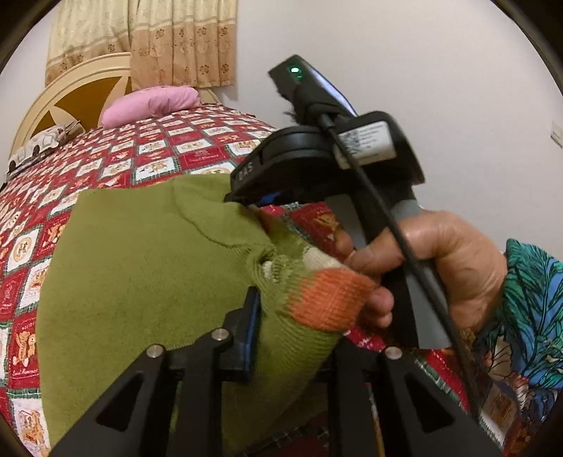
Query: Which object has the greater depth, the small olive-green knitted sweater seen at (141, 274) or the red patchwork bedspread seen at (148, 155)?
Result: red patchwork bedspread
Query: Please tell me the depth of the spot at (292, 87) as seen from the camera. Give it in mm. Number only.
Result: 121
Query: What's the as-the-crow-flies distance from the small olive-green knitted sweater seen at (141, 274) to the red patchwork bedspread seen at (148, 155) in mm? Number only.
Result: 398
Query: Tell me: the spot at (202, 217) or the spot at (401, 74), which is nearer the camera?
Result: spot at (202, 217)
Query: From the camera, how far is the spot at (422, 334) in mm? Number only.
Result: 97
Query: In this picture, how far from the camera is the spot at (403, 279) in mm? Number only.
Result: 108
